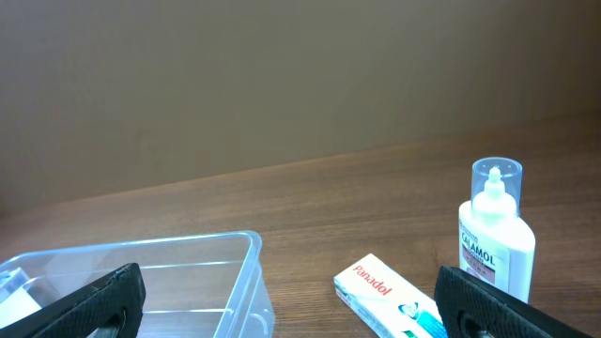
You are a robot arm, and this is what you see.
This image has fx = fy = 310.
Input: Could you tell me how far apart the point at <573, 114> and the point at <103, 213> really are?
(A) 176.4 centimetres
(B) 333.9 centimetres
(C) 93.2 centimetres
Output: C
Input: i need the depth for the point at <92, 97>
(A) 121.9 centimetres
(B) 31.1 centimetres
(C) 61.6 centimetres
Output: C
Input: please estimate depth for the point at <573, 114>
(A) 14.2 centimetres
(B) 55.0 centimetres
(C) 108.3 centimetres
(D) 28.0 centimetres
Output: B
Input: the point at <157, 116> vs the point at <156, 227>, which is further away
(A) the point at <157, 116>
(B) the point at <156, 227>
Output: A
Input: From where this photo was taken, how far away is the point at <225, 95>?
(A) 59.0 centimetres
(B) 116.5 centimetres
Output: A
